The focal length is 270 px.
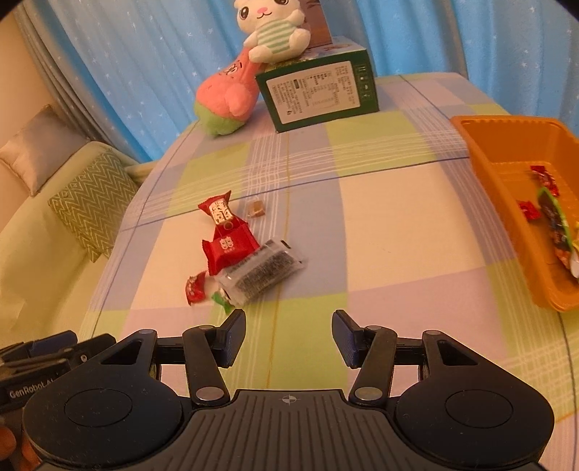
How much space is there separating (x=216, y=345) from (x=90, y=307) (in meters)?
0.416

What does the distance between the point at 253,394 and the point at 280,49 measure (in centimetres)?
50.2

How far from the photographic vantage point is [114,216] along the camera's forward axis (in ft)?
3.413

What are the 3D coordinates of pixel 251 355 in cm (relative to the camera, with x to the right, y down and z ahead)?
(-3.5, 10.0, 24.5)

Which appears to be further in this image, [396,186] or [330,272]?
[396,186]

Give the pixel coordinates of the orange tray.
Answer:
(480, 144)

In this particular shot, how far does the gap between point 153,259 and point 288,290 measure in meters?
0.231

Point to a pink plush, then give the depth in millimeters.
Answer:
(228, 98), 480 millimeters

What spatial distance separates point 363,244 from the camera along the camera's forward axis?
0.929 feet

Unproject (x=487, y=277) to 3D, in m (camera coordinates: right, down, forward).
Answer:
(0.194, 0.026, 0.212)

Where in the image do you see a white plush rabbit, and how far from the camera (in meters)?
(274,28), 0.358 meters

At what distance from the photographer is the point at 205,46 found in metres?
0.666

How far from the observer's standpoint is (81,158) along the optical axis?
0.997 meters

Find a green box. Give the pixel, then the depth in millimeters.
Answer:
[319,90], 419 millimeters

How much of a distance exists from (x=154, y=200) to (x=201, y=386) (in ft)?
1.678

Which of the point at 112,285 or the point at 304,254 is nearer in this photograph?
the point at 304,254

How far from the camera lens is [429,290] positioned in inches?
9.01

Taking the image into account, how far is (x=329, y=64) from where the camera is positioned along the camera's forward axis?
0.380 meters

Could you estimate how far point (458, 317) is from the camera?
203 mm

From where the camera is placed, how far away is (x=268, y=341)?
25.0cm

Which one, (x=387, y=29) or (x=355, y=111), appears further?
(x=387, y=29)
